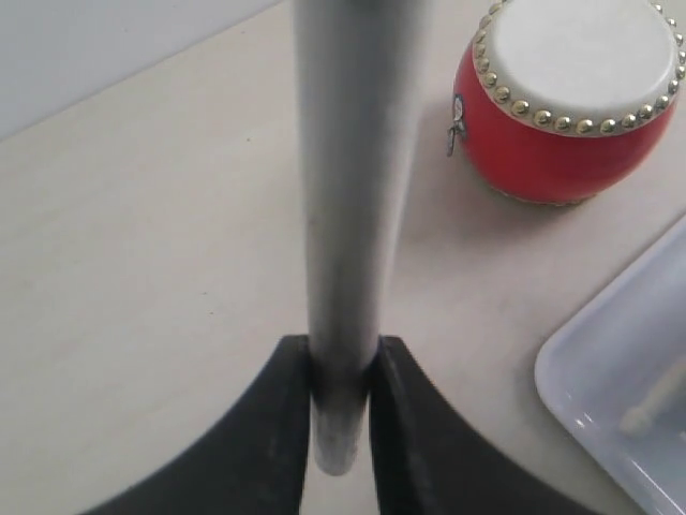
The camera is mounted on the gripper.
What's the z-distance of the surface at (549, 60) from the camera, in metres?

Maybe 0.314 m.

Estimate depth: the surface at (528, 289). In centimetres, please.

Around 36.4 cm.

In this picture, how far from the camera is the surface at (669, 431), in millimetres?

The surface at (669, 431) sits about 318 mm away.

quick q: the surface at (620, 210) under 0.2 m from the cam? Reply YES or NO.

NO

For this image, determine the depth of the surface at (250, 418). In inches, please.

3.2 in or so.

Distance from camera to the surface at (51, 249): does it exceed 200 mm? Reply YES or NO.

YES

